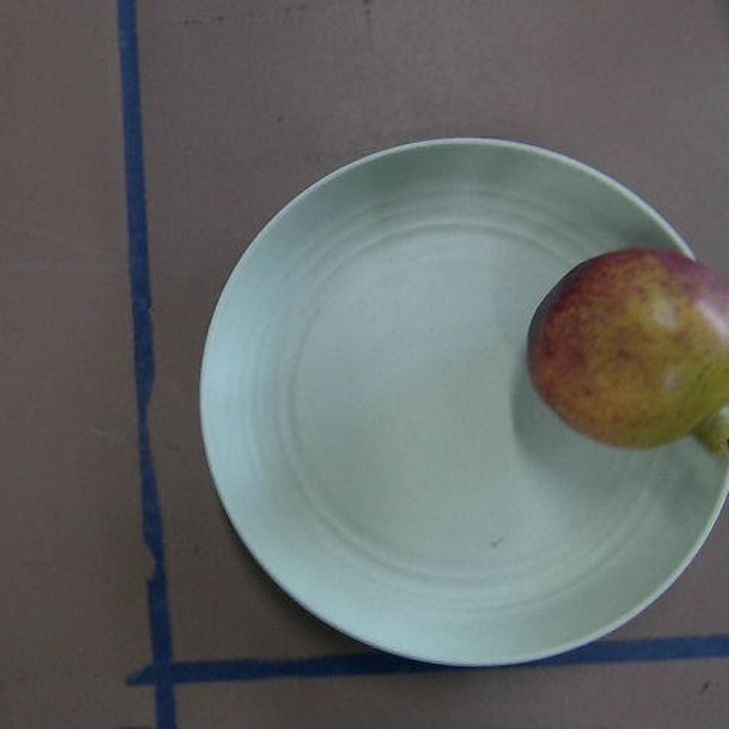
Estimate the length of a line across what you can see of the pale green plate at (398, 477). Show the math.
Actual size ≈ 22.6 cm
Edges: (402, 148), (517, 661)
Apparent size = sqrt((517 - 402)^2 + (661 - 148)^2) = 526 px
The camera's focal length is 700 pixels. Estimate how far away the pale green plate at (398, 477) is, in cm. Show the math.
Distance = focal length * actual size / apparent size = 700 * 22.6 / 526 = 30.1 cm
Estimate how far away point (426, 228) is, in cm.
32.9
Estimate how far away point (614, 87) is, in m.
0.33
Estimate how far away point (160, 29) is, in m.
0.36
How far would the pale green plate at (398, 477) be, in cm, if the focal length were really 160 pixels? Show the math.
Distance = focal length * actual size / apparent size = 160 * 22.6 / 526 = 6.9 cm
